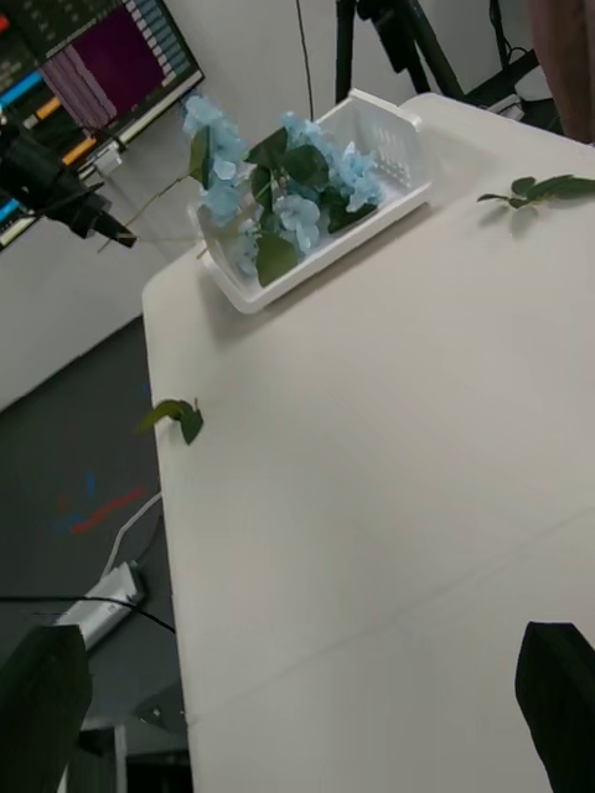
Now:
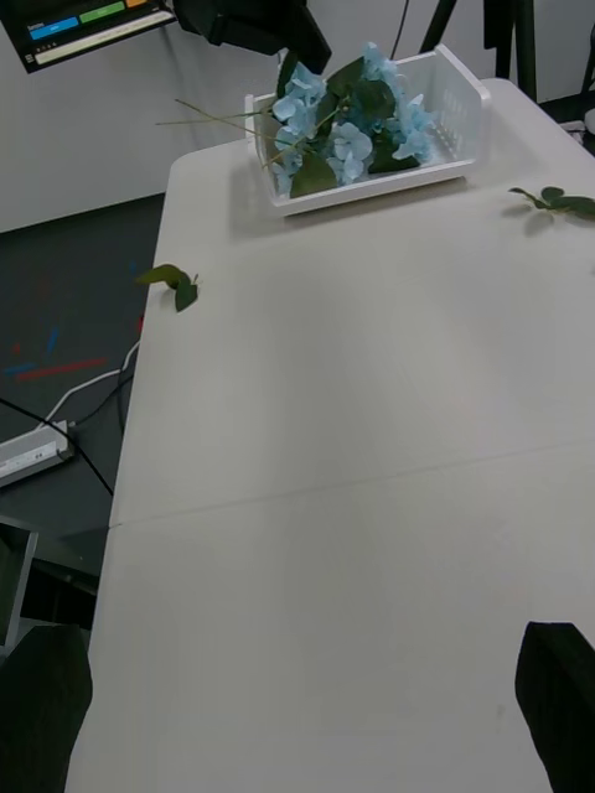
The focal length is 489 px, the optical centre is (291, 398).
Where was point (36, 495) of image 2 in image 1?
[121, 649]
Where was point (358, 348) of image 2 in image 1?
[385, 425]
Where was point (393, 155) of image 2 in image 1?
[347, 209]
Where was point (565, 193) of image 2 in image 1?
[537, 180]
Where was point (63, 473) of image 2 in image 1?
[140, 618]
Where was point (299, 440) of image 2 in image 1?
[358, 556]
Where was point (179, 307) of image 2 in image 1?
[188, 440]
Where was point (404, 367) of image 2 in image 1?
[443, 430]
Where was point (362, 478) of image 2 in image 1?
[445, 583]
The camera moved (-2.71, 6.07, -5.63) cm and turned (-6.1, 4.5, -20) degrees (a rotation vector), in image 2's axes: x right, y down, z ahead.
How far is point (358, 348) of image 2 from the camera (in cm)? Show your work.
Match in image 1: (385, 425)
Lens distortion: small
Without the rotation = (385, 425) rotated by (6.1, -4.5, 20) degrees = (340, 397)
Disparity in y = 397 - 348 = 49 px
Pixels from centre = 397 - 398 = -1 px
Depth = (focal length · move down - pixels from centre · move ahead) / disparity = (489 · 6.07 - (-1) · (-5.63)) / 49 = (2968.23 - 5.63) / 49 = 2962.6 / 49 = 60.5 cm
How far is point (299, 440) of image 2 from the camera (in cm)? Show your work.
Match in image 1: (358, 556)
Lens distortion: small
Without the rotation = (358, 556) rotated by (6.1, -4.5, 20) degrees = (271, 507)
Disparity in y = 507 - 440 = 67 px
Pixels from centre = 507 - 398 = 109 px
Depth = (focal length · move down - pixels from centre · move ahead) / disparity = (489 · 6.07 - 109 · (-5.63)) / 67 = (2968.23 - (-613.67)) / 67 = 3581.9 / 67 = 53.5 cm
